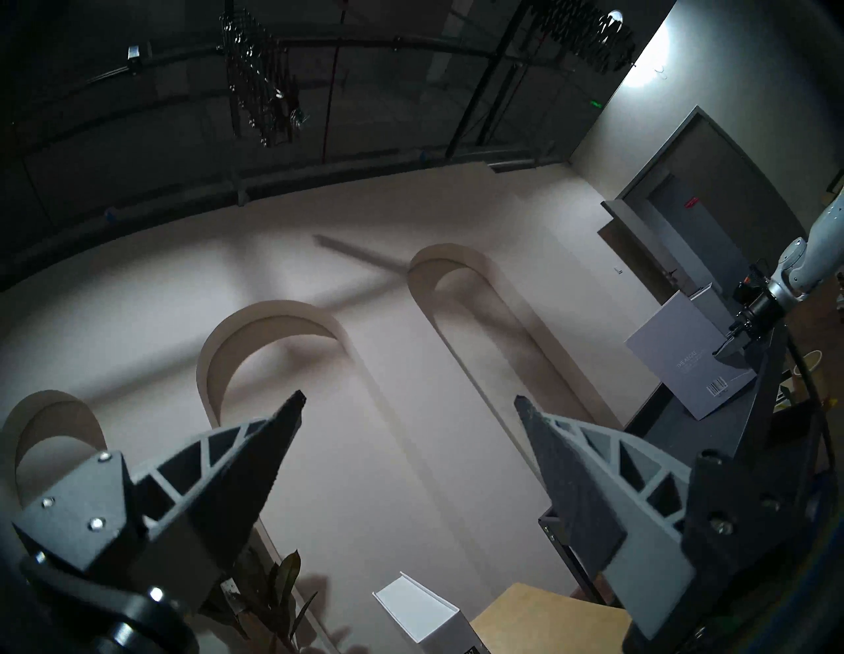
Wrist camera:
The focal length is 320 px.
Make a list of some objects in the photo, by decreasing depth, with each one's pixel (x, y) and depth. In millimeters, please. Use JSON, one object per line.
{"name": "green potted plant", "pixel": [250, 588], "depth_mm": 1034}
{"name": "white box", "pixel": [433, 624], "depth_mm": 204}

